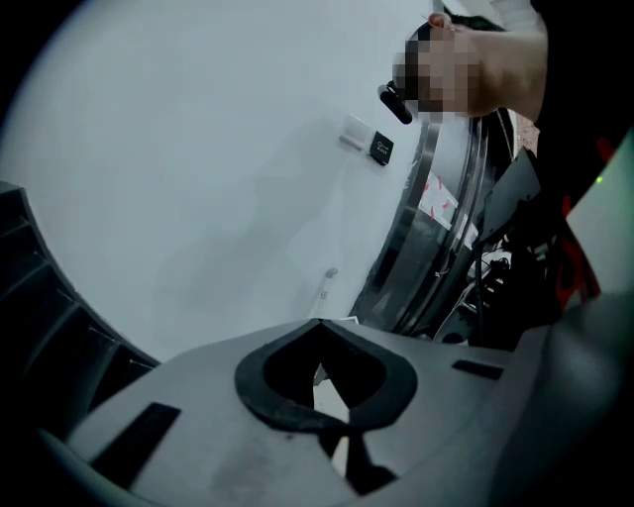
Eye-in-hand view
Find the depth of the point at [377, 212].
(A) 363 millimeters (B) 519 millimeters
B

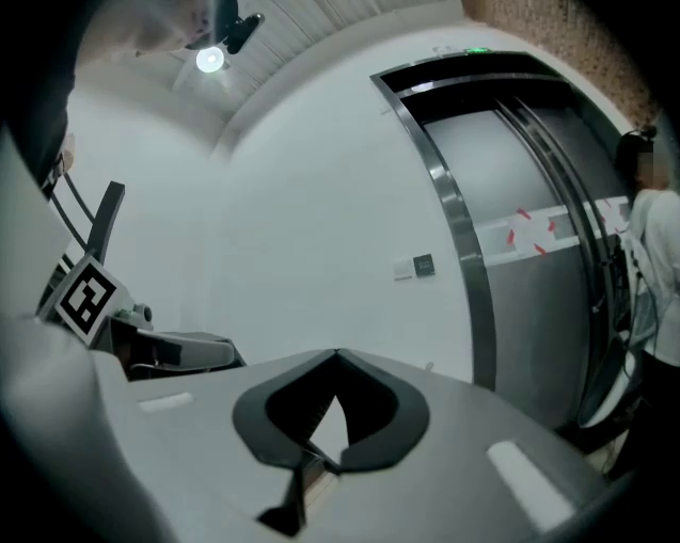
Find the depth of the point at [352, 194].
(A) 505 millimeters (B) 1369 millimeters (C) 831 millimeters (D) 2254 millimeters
C

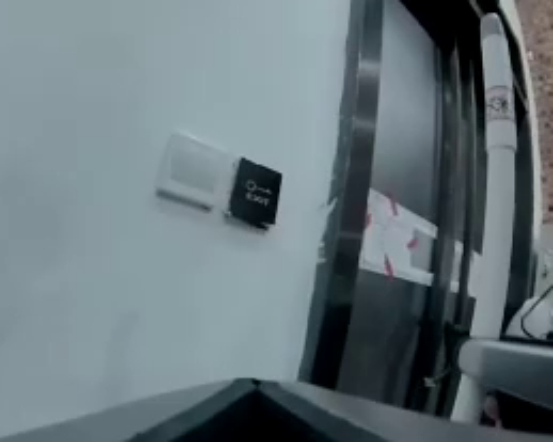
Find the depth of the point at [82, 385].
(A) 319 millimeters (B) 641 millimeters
A

